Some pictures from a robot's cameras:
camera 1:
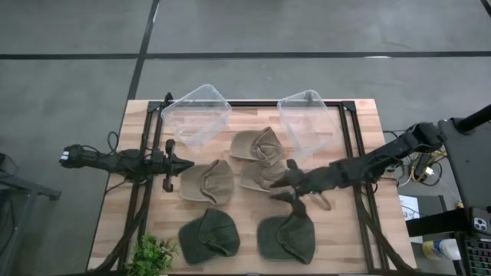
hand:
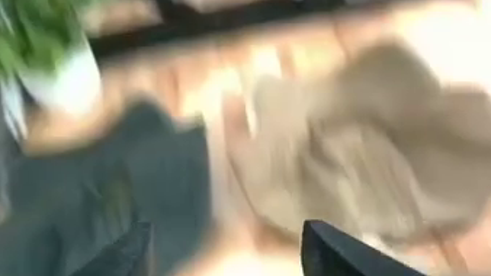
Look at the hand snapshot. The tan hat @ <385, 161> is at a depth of 385 millimeters.
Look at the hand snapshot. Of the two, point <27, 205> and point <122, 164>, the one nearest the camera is point <27, 205>.
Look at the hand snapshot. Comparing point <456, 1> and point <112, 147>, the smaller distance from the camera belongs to point <112, 147>.
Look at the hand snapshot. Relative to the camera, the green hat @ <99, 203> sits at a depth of 401 millimeters.
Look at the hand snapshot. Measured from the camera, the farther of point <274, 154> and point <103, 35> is point <103, 35>.
